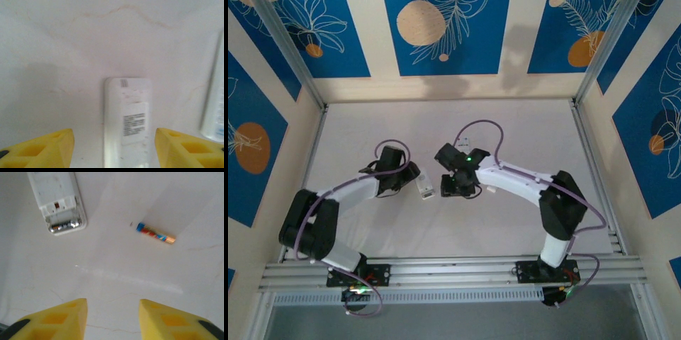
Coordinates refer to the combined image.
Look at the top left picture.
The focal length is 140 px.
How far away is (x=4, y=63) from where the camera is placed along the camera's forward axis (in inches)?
3.97

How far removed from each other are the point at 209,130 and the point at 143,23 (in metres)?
0.184

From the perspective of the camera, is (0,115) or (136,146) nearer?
(0,115)

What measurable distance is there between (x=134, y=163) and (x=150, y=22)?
16.0 cm

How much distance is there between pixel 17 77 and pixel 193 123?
0.239 m

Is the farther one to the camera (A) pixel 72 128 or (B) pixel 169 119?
(B) pixel 169 119

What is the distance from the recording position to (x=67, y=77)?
12.2 centimetres

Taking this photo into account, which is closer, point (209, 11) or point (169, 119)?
point (169, 119)

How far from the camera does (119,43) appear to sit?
14.5 cm

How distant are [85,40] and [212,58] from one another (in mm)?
217

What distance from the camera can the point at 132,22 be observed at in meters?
0.151

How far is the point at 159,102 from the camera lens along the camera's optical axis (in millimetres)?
176

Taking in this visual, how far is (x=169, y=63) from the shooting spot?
18.2 cm

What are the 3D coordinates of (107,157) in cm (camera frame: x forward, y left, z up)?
(13.7, 0.5, -7.4)

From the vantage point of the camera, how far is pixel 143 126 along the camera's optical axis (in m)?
0.144

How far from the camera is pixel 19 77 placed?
106 millimetres

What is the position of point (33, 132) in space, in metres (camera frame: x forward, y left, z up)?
(0.112, 0.065, -0.040)
